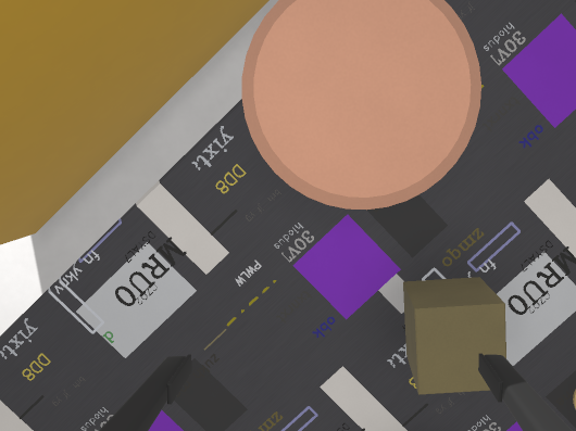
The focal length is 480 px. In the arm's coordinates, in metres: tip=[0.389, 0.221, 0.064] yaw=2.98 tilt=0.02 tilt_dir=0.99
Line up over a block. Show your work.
Block: pixel (451, 332)
Going straight down, the gripper lands at: (338, 260)
Offset right in the picture ≈ 0.052 m
Offset up in the picture ≈ -0.022 m
Picture right, in the arm's axes = (cos(yaw), sin(yaw)) = (cos(2.98), sin(2.98)) = (-0.987, 0.161)
Picture up, in the arm's axes = (-sin(yaw), cos(yaw)) = (-0.161, -0.987)
Move = offset right · picture right + offset up · picture up = 0.052 · (-0.987, 0.161) + (-0.022) · (-0.161, -0.987) = (-0.048, 0.030) m
New position = tip + move = (0.389, 0.221) + (-0.048, 0.030) = (0.341, 0.251) m
Length of the move = √((-0.048)² + 0.030²) = 0.057 m
Lined up before moving (within 0.02 m)? 0.057 ≥ 0.02, so no
